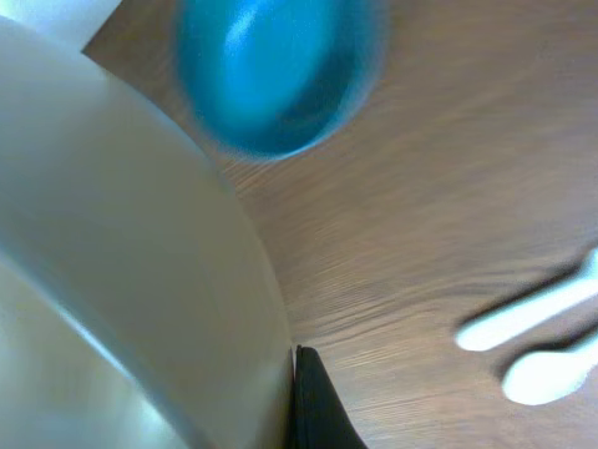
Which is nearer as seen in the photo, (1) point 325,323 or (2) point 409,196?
(2) point 409,196

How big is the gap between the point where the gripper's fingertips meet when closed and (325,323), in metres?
0.305

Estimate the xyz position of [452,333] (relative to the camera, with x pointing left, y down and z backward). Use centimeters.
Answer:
(-12.7, 9.1, -34.5)

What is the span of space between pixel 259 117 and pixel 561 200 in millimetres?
246

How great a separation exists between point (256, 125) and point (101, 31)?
0.762 ft

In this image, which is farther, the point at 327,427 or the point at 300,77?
the point at 300,77

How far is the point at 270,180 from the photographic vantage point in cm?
38.4

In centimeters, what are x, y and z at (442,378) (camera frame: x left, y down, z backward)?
(-12.3, 13.3, -35.7)

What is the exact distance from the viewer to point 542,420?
332mm

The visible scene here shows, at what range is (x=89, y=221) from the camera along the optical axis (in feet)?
0.183

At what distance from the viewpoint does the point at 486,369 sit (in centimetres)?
34.1

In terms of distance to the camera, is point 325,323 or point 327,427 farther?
point 325,323

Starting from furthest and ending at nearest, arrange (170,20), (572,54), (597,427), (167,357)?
1. (170,20)
2. (597,427)
3. (572,54)
4. (167,357)

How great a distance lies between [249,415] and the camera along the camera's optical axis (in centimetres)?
6.2

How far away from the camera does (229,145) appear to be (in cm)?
34.8

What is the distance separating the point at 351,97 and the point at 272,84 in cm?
7.9

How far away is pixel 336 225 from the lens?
366 millimetres

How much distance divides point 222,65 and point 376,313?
26.9cm

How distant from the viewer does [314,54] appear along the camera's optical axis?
1.125 ft

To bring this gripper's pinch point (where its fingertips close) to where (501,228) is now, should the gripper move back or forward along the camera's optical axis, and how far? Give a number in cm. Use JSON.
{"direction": "forward", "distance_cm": 22.0}

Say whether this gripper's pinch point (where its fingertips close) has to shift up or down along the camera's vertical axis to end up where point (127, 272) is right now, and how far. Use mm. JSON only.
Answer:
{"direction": "up", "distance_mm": 28}

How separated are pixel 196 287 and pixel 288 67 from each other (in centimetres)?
32.5

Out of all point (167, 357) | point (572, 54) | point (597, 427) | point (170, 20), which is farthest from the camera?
point (170, 20)

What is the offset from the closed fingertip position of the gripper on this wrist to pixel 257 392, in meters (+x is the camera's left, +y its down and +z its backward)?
(0.000, -0.006, 0.026)

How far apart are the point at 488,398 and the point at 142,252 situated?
1.199ft

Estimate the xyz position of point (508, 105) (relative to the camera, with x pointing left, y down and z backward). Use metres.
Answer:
(-0.148, -0.084, -0.295)

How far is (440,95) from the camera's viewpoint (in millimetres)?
312
